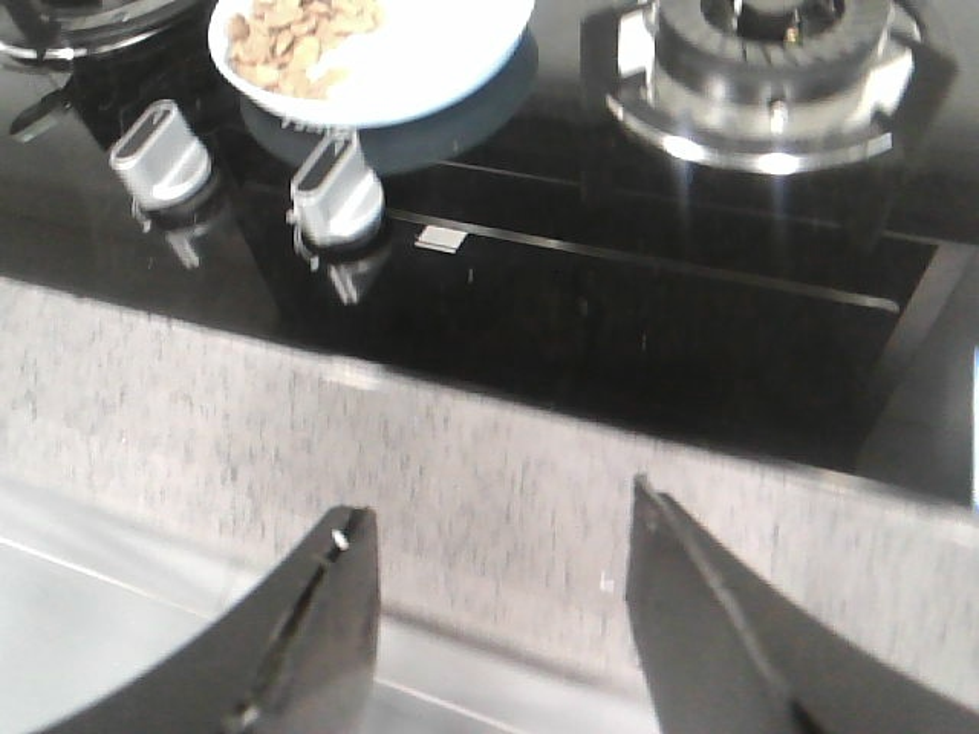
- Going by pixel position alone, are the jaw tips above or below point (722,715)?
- above
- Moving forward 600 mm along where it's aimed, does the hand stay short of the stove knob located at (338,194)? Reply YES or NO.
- NO
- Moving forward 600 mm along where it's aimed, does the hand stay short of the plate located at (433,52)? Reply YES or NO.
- NO
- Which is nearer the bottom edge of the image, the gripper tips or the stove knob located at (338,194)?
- the gripper tips
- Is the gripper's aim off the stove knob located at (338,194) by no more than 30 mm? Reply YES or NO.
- NO
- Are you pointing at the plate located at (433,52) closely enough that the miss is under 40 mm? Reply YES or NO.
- NO
